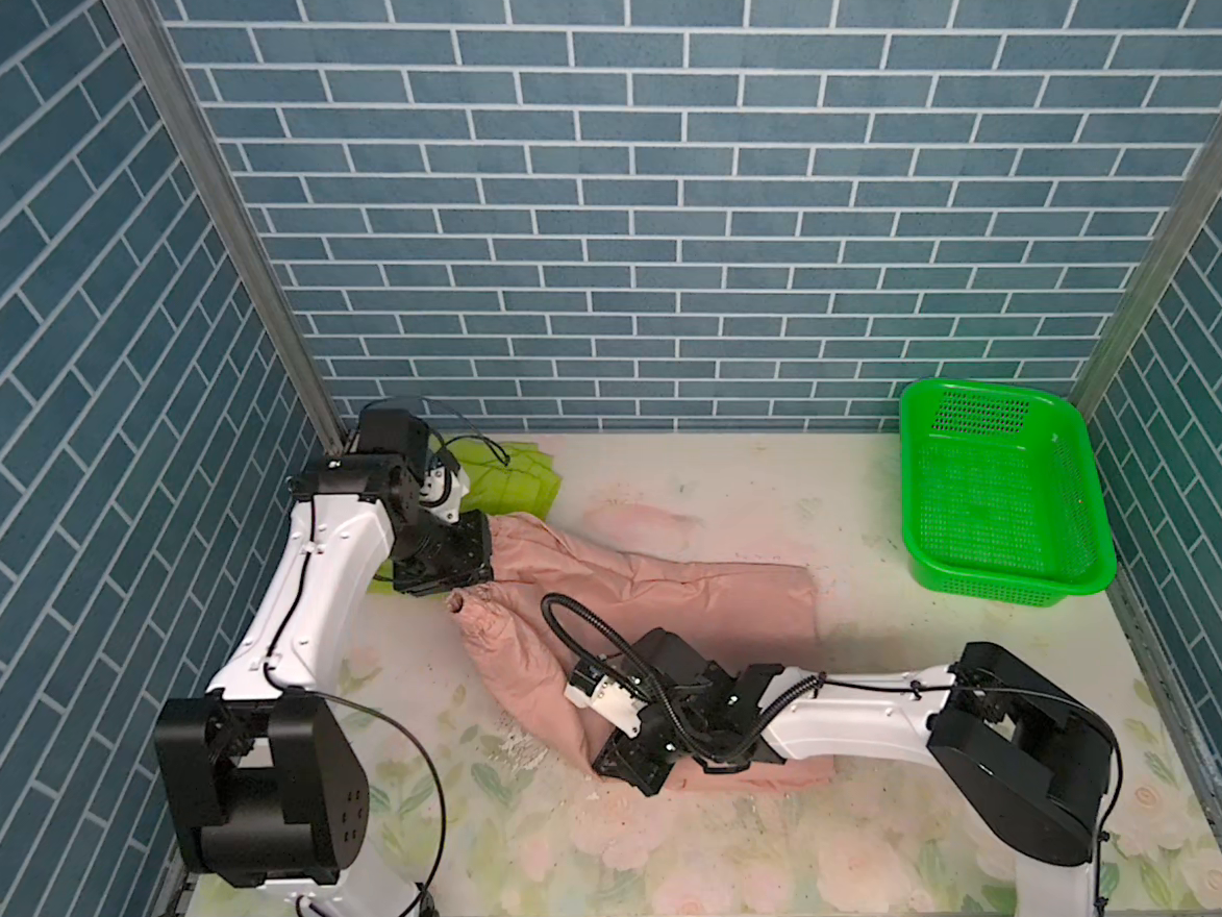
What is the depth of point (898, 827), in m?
0.85
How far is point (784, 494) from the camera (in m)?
1.17
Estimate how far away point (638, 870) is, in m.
0.82
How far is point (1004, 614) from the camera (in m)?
1.03
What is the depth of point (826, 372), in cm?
119.3
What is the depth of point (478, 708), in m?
0.95
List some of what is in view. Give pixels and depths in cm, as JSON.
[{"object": "green plastic basket", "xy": [1003, 487], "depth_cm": 118.2}]
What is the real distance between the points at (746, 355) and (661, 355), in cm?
13.1
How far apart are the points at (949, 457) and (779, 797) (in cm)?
62.5
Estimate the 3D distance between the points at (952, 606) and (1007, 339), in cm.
41.6
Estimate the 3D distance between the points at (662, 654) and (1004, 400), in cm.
77.3
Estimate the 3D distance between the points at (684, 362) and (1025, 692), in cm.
77.6
